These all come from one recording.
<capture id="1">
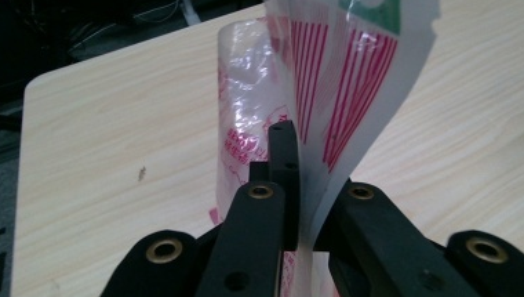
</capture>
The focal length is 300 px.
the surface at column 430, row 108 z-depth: 0.294 meters
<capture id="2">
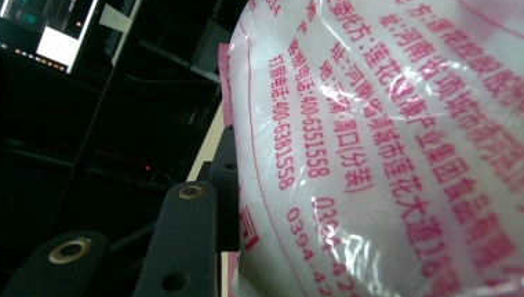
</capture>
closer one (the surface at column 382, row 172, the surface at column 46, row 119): the surface at column 382, row 172
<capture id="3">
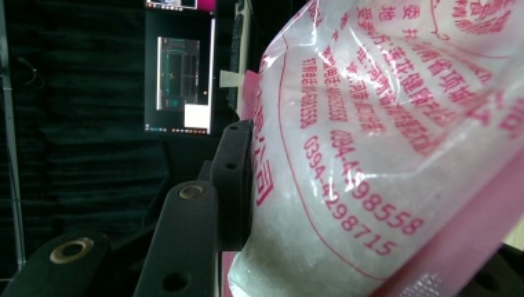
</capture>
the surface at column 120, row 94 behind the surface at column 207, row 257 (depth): 2.066 meters
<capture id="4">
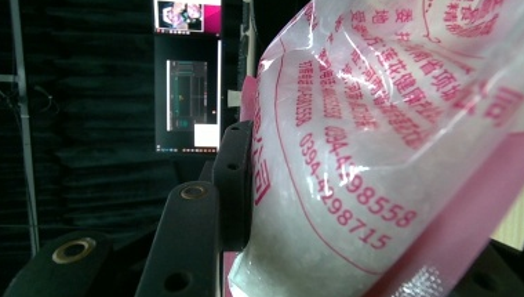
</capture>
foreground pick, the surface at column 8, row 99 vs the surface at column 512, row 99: the surface at column 512, row 99
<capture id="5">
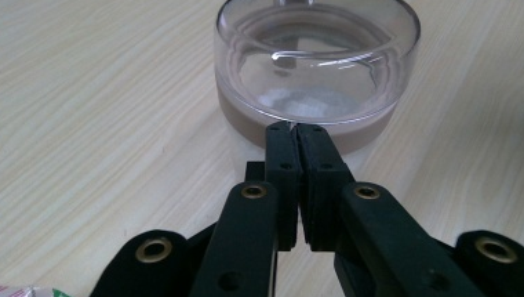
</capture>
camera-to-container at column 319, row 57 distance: 0.100 meters
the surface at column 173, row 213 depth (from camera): 0.188 meters
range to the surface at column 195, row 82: 0.249 meters
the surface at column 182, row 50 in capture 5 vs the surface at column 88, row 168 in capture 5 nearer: the surface at column 88, row 168 in capture 5
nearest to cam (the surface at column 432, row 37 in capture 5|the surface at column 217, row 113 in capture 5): the surface at column 217, row 113 in capture 5
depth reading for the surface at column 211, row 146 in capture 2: 0.462 meters
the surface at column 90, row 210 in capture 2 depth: 1.379 meters
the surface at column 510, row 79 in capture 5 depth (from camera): 0.243 meters
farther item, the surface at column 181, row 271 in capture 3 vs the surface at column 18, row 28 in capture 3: the surface at column 18, row 28 in capture 3
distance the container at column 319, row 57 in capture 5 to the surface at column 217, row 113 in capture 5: 0.141 meters
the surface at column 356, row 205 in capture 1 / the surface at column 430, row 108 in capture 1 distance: 0.271 meters
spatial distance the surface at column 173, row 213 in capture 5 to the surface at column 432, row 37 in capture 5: 0.275 meters
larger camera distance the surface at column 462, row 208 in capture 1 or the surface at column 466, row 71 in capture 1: the surface at column 466, row 71 in capture 1
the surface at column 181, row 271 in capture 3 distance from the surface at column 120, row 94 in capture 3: 2.322 meters
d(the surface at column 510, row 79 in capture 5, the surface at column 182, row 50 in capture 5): 0.285 meters
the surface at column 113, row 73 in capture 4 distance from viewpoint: 2.136 meters
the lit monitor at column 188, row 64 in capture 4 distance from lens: 1.871 meters
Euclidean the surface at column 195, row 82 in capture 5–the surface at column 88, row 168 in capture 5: 0.102 meters
